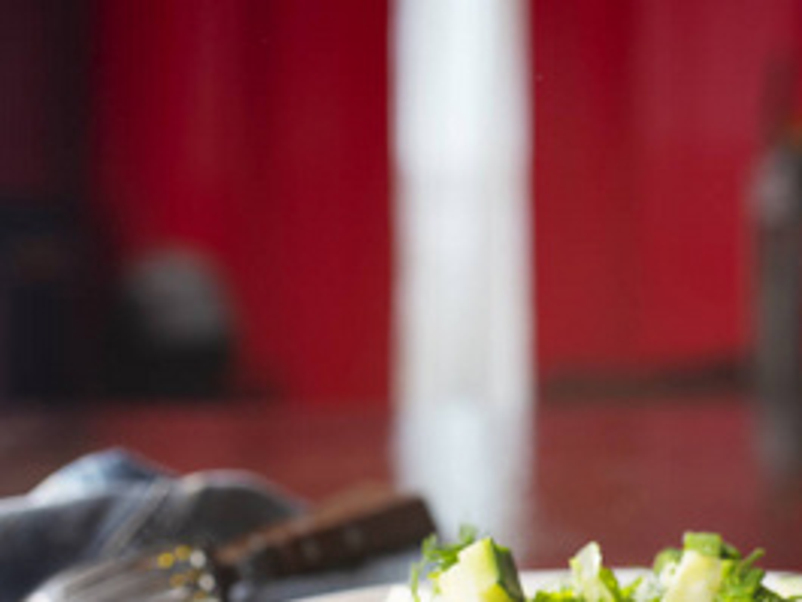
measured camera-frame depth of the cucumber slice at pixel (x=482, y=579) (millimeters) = 758
